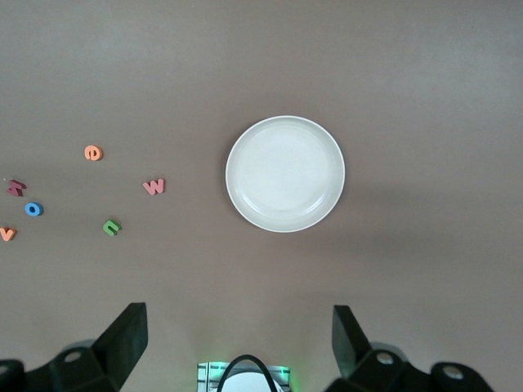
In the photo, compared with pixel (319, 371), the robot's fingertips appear higher.
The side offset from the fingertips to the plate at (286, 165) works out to 0.053m right.
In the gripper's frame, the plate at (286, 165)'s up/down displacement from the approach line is 0.070m up.
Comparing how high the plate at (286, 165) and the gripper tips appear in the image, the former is higher.
